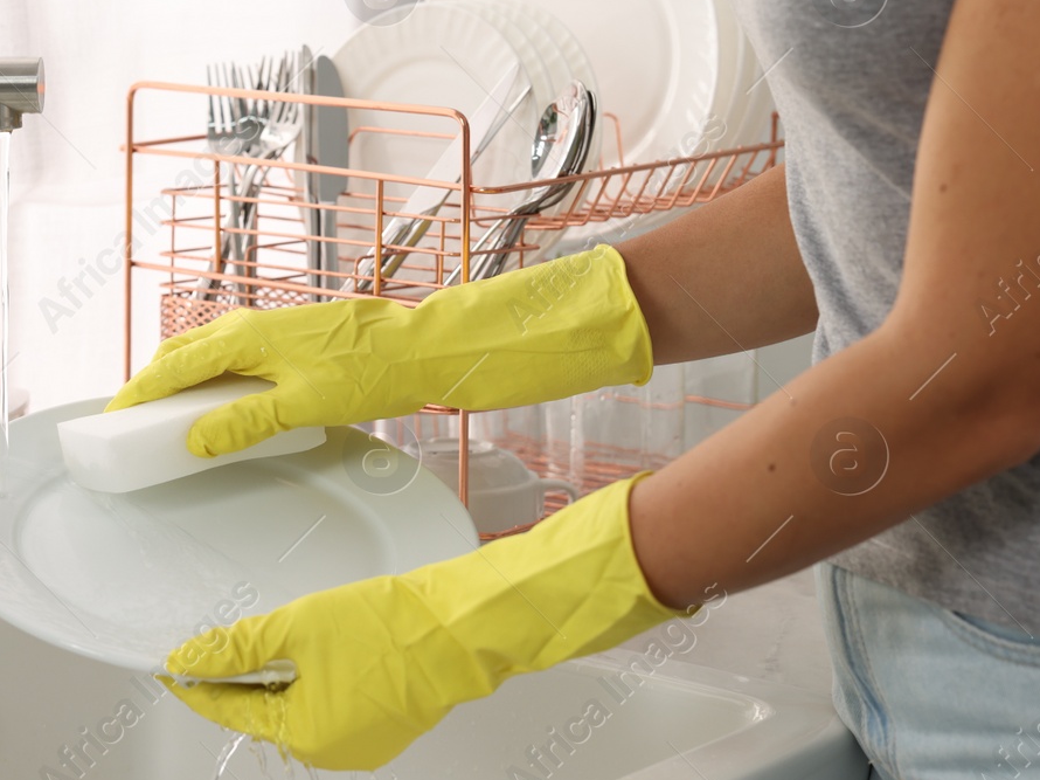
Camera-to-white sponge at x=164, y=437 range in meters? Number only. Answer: 1.3
